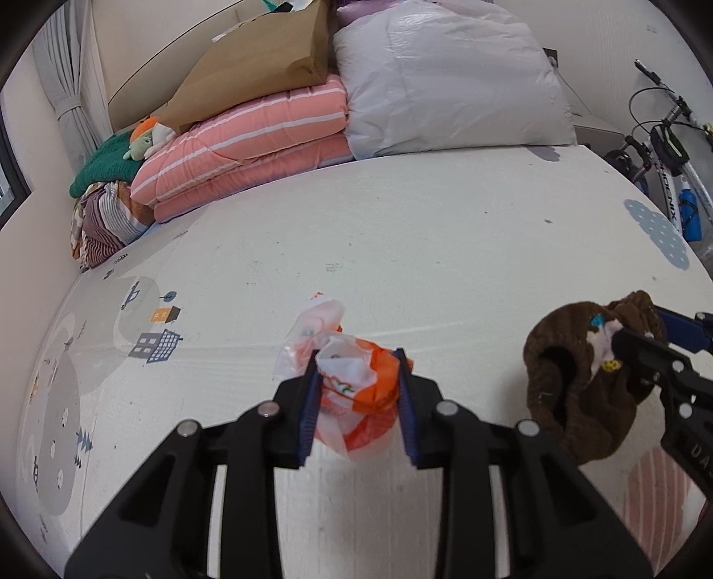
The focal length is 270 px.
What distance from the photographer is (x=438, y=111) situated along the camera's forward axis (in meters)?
0.386

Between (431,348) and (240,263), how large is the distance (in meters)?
0.274

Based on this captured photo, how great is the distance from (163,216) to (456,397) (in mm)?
787

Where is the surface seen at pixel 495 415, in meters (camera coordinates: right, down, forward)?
(0.099, 0.091, 0.165)

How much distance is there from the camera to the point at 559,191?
1.022 ft

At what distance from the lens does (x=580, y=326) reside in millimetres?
95

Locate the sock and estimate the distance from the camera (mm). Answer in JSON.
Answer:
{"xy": [575, 379], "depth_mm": 89}

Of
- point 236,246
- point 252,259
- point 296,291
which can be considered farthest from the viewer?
point 236,246

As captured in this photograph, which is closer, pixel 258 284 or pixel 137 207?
pixel 258 284

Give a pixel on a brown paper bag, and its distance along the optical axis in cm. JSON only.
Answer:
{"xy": [263, 67], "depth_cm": 36.0}

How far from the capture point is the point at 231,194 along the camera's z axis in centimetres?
54.8

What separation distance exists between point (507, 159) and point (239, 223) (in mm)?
488

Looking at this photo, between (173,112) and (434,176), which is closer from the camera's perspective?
(434,176)

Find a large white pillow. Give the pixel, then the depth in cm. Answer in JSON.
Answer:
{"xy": [446, 85], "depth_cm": 35.4}

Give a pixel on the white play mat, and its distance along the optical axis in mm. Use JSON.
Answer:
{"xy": [401, 250], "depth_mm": 299}

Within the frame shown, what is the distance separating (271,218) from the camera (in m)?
0.414

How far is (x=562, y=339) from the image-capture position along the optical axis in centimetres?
9.4

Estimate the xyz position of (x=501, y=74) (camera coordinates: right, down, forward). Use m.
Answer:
(0.257, -0.386, 0.324)

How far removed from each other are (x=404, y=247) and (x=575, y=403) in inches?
9.46

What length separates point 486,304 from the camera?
229 mm

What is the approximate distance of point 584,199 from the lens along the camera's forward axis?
288 millimetres
